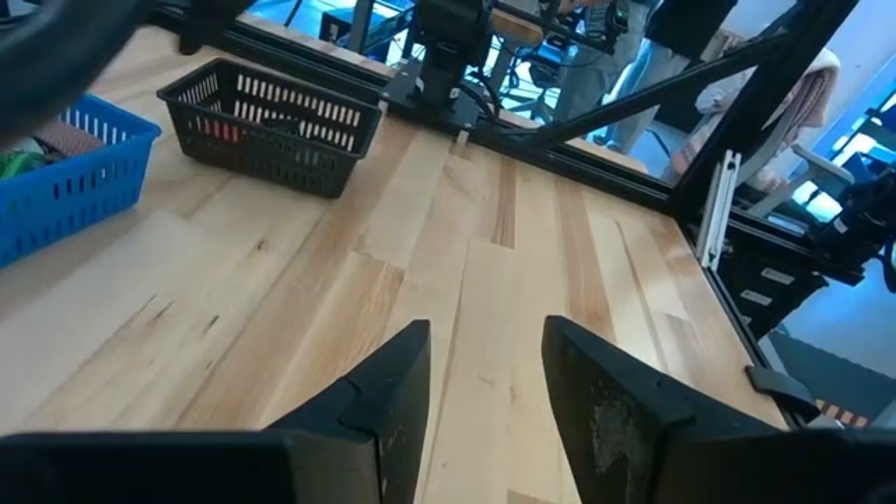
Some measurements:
* **wrist frame vert delta from the tool axis to the blue basket at (66, 195):** up by 4 mm
* **left or right from the fingertips to the black basket at (284, 112):** left
* **side shift to align with the blue basket at (66, 195):** left by 218 mm
* **the black basket at (284, 112) vertical displacement from fingertip boresight, wrist camera:** up by 38 mm
